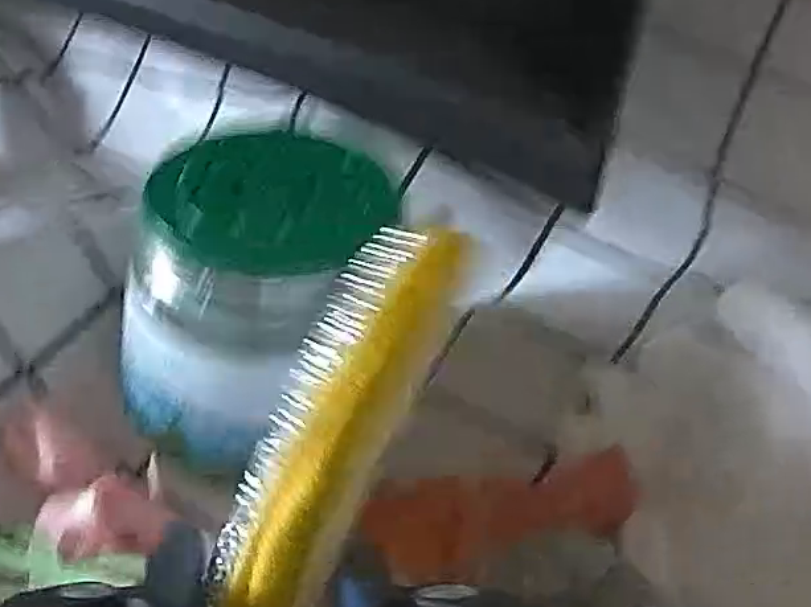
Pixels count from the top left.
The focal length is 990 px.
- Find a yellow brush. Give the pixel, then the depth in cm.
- (328, 467), 12 centimeters
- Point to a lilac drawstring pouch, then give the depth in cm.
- Not in the image
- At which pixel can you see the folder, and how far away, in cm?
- Folder not visible
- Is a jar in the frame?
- Yes
